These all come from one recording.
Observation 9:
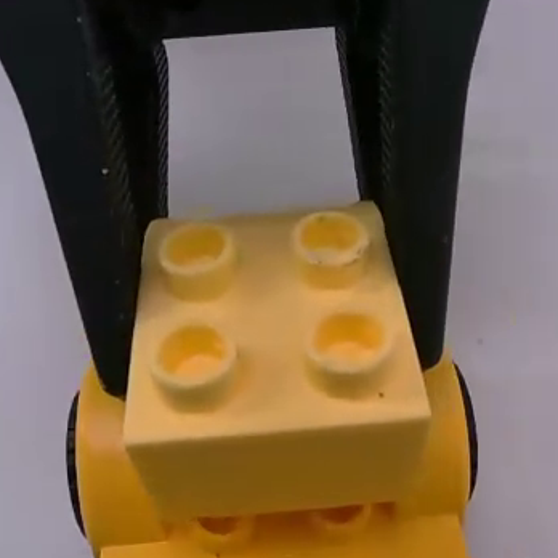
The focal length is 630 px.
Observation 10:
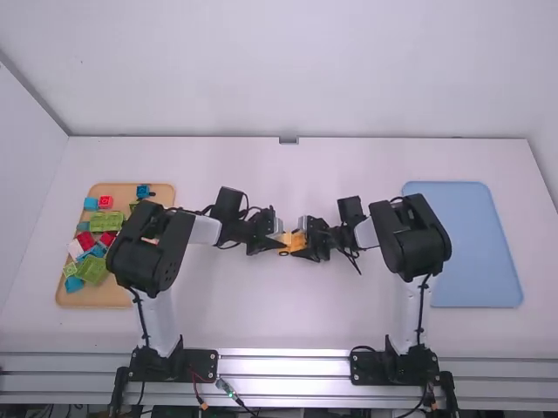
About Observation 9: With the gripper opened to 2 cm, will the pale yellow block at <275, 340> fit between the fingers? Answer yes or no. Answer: no
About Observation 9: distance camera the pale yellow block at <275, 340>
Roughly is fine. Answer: 7 cm
